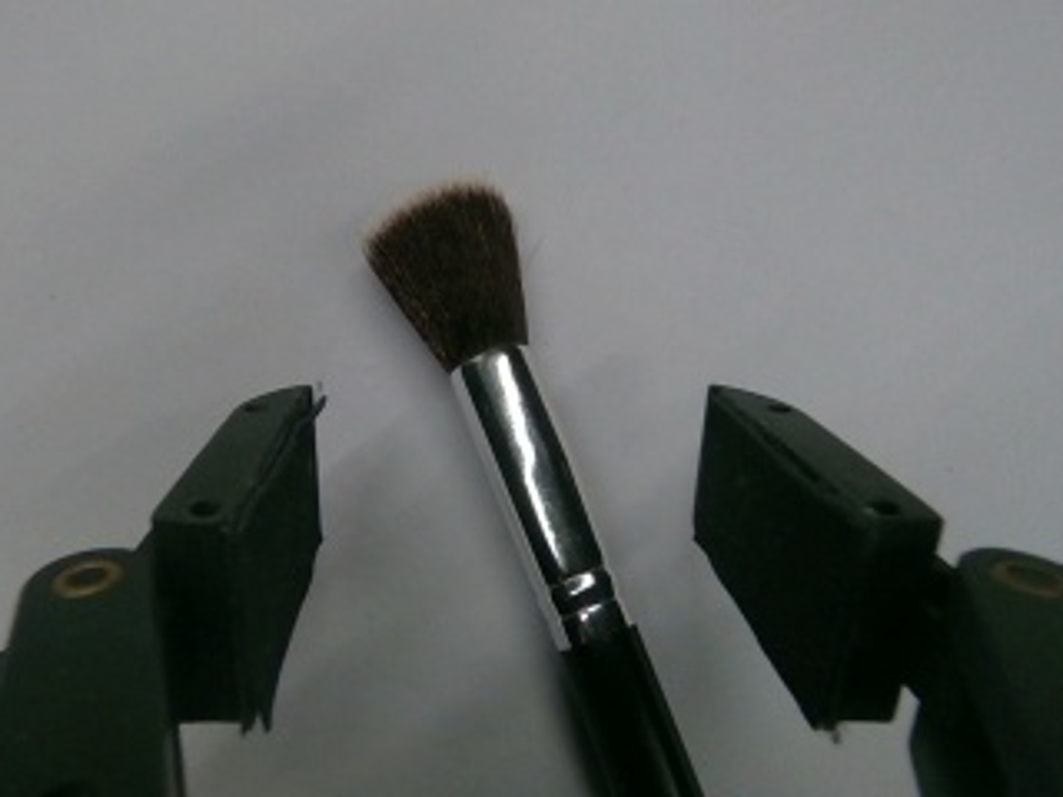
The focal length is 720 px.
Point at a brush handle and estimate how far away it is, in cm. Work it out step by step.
Pixel: (629, 722)
Edge pixels: (592, 738), (667, 710)
Size in pixels = sqrt((667 - 592)^2 + (738 - 710)^2) = 80 px
Real size ≈ 1.2 cm
Distance from the camera = focal length * real size / size in pixels = 720 * 1.2 / 80 = 10.8 cm
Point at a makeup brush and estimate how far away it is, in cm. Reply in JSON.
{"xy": [443, 250], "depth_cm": 12.6}
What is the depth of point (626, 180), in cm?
13.9
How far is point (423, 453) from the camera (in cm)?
12.4
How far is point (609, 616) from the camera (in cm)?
10.8
